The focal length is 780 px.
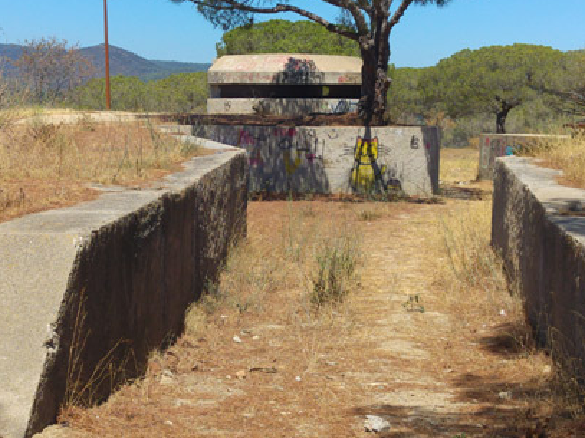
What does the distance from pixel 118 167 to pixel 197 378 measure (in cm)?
244

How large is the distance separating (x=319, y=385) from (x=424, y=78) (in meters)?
31.8

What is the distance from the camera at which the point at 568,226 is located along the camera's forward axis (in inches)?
178

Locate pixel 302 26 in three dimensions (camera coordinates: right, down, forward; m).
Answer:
(0.54, -10.58, 42.39)

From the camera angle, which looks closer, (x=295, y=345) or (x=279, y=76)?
(x=295, y=345)

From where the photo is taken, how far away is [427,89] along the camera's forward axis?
34.1m

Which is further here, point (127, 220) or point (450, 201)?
point (450, 201)

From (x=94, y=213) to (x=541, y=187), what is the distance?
376 cm

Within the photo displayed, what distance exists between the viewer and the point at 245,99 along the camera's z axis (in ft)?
57.8

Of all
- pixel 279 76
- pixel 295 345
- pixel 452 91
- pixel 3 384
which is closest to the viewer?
pixel 3 384

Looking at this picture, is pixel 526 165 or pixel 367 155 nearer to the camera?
pixel 526 165

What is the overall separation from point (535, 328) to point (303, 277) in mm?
2413

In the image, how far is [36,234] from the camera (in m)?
3.26

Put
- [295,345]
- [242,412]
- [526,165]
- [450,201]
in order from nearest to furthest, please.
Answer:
[242,412]
[295,345]
[526,165]
[450,201]

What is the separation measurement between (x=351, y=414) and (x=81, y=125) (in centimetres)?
764

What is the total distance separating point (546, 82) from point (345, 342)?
27.1m

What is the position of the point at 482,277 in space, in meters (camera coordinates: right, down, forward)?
(1.66, 0.51, 6.96)

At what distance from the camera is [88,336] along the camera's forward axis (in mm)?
3388

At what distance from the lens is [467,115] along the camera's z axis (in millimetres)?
33482

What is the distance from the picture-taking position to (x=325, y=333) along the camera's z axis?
545cm

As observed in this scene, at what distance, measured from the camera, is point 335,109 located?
17.5m

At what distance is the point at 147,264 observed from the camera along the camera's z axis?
4323mm

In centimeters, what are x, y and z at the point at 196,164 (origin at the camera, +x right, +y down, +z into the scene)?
(-89, -51, 718)
